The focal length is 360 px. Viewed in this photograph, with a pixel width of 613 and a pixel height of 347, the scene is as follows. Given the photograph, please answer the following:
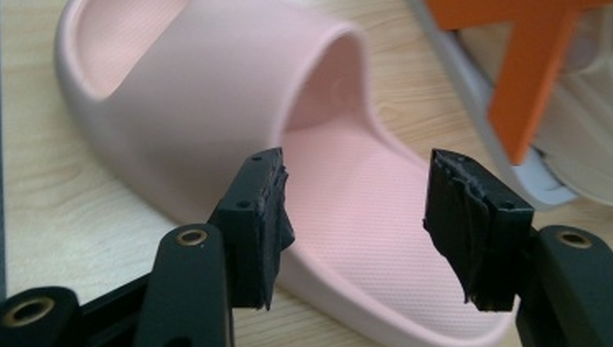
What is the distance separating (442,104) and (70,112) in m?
0.218

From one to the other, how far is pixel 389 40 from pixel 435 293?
0.580 ft

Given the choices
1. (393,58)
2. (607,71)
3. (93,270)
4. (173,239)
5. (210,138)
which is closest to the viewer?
(173,239)

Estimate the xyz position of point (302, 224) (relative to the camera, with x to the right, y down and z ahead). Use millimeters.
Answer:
(-2, 22, 152)

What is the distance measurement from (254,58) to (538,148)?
0.657 feet

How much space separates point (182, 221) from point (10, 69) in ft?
0.379

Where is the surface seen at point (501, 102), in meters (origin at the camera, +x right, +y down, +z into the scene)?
(0.120, -0.044, 0.213)

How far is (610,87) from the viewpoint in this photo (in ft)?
0.608

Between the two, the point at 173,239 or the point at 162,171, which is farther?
the point at 162,171

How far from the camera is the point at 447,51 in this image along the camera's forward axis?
0.807 ft

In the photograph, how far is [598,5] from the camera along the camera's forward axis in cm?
15.6

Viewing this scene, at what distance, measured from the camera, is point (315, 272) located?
145 mm

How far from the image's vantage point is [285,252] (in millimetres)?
146

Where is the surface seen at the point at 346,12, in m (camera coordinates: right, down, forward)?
(0.029, -0.115, 0.251)

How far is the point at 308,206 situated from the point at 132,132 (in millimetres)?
78

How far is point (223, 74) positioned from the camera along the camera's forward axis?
0.128m

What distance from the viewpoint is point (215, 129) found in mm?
129

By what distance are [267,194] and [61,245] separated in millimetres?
124

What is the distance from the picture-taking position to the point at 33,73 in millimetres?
182

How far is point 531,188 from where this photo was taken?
214 mm

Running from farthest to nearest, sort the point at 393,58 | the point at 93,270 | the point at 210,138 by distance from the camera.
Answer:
the point at 393,58 → the point at 93,270 → the point at 210,138

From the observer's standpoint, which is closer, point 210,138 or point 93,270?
point 210,138
